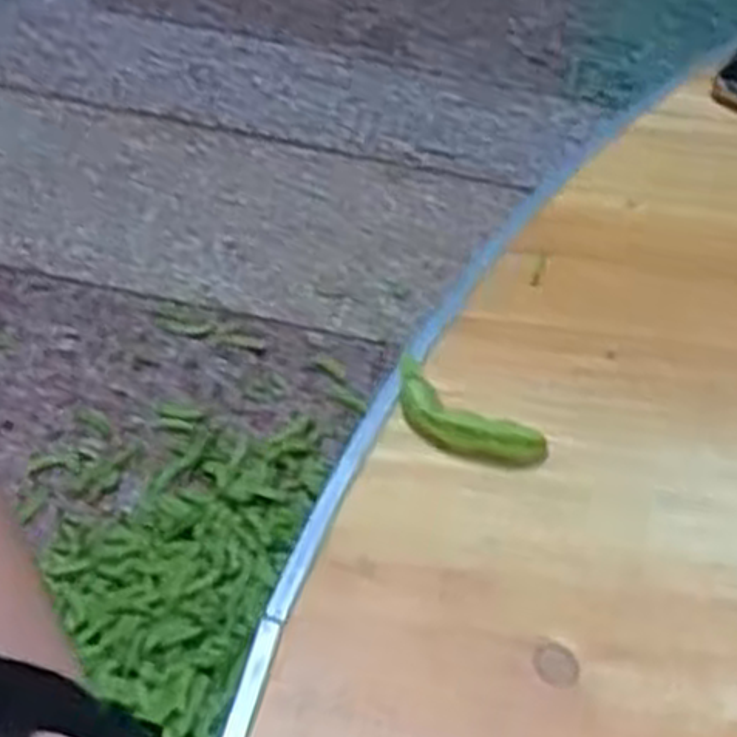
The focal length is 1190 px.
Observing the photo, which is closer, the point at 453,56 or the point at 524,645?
the point at 524,645

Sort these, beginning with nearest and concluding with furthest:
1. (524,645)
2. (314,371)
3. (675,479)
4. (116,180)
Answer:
1. (524,645)
2. (675,479)
3. (314,371)
4. (116,180)

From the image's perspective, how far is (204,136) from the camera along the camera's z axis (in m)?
1.45

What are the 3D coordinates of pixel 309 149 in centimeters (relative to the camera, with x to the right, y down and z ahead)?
(-6.9, -26.2, 144.4)

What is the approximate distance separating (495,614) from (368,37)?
4.210 feet

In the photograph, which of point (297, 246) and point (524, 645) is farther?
point (297, 246)

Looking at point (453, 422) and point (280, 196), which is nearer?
point (453, 422)

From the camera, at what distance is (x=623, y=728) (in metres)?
0.31

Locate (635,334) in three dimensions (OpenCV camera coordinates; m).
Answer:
(0.089, -0.011, 0.392)

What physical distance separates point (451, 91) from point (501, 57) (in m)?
0.08

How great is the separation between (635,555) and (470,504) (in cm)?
5.1

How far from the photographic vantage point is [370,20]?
1525mm

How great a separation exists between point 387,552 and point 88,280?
1041mm

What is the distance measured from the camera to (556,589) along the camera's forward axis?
332 millimetres

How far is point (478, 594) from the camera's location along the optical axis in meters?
0.33

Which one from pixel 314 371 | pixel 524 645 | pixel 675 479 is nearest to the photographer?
pixel 524 645

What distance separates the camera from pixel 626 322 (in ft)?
1.30

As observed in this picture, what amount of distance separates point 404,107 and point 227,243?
0.961 ft

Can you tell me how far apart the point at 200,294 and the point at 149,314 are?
0.06 meters

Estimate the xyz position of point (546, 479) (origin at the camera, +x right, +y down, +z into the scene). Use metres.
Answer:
(0.054, 0.034, 0.356)

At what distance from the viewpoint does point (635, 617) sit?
327 mm

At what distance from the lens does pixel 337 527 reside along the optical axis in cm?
34.3

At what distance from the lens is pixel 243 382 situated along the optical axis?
126.4 cm
